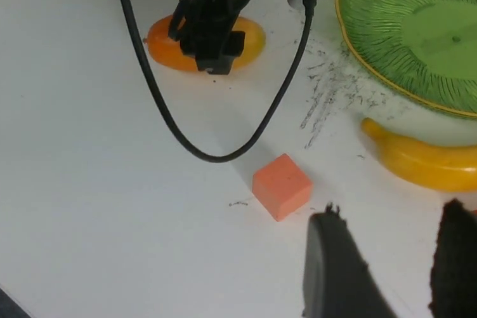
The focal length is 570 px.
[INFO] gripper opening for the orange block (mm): 44
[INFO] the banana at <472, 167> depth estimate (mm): 468
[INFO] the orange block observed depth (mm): 476
